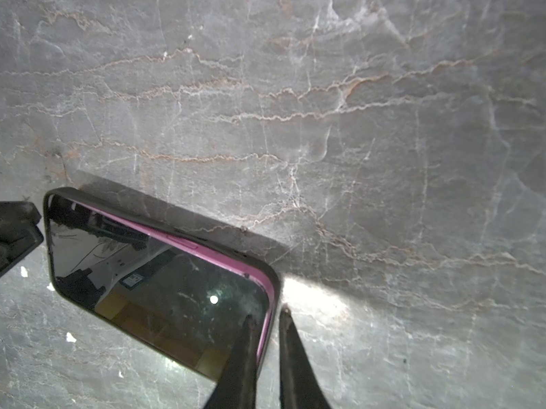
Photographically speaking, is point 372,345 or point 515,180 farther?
point 372,345

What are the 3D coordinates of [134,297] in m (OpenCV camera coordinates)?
(-0.081, 0.051, 0.134)

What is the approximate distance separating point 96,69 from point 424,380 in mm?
224

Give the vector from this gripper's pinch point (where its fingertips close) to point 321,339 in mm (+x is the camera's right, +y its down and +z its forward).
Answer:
(28, 18, 26)

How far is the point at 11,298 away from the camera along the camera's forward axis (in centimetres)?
18.7

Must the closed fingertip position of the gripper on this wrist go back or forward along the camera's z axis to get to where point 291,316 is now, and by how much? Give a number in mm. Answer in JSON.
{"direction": "forward", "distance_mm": 28}

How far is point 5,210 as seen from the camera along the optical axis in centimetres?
11.8

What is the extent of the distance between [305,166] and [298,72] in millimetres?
38

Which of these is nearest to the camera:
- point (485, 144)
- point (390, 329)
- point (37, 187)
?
point (485, 144)

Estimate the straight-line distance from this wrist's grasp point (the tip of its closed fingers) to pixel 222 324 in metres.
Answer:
0.04

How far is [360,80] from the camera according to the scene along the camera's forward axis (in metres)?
0.09

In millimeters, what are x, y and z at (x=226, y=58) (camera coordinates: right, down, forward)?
(-22, -64, 104)

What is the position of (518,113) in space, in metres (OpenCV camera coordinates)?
(0.087, -0.031, 0.084)

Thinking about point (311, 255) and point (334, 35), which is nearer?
point (334, 35)

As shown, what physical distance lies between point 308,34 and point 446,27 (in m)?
0.05

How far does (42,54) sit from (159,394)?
21.7 cm

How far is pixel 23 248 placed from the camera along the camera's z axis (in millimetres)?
122

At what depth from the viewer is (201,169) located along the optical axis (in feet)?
0.39

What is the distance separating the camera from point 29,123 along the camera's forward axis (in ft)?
0.47

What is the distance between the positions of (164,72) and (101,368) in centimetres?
20.3

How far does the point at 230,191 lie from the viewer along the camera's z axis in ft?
0.39

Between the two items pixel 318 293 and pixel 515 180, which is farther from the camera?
pixel 318 293

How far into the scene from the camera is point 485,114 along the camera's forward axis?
0.282ft

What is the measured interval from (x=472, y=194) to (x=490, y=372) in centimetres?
7.5

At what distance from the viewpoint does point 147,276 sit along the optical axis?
0.13 m

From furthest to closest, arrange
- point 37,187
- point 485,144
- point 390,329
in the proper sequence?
1. point 37,187
2. point 390,329
3. point 485,144

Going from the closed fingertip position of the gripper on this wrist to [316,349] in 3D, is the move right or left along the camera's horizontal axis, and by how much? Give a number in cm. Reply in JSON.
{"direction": "right", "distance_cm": 2.6}
